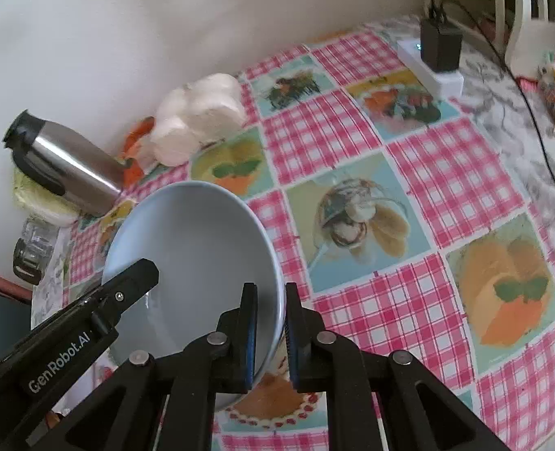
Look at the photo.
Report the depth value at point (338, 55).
approx. 12.8 in
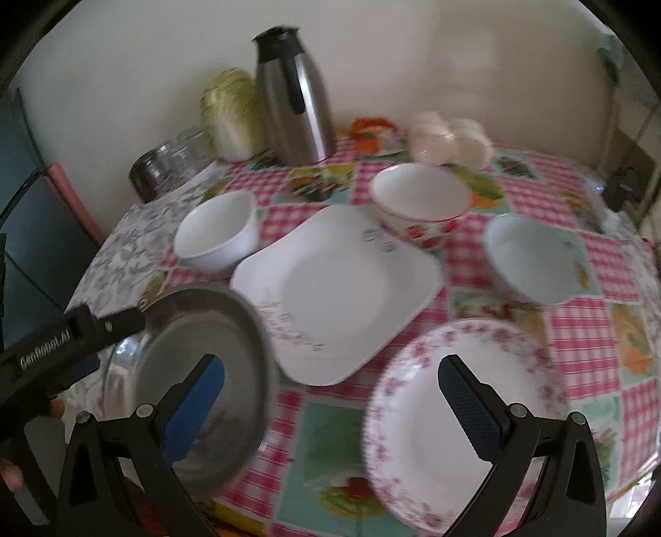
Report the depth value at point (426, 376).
approx. 7.3 in
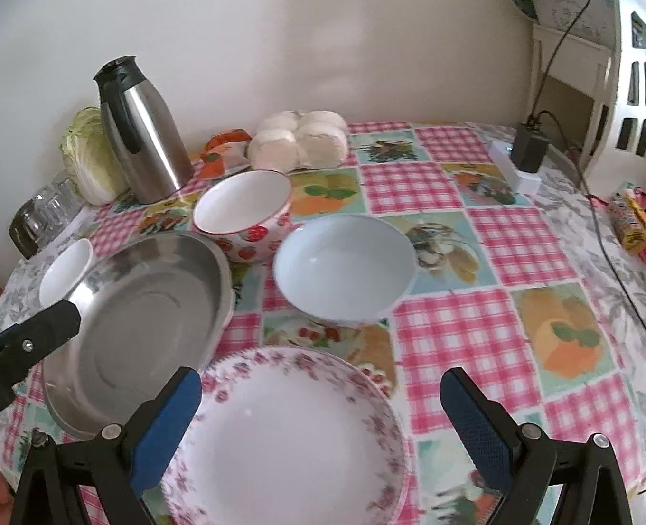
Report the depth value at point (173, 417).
approx. 3.0 in
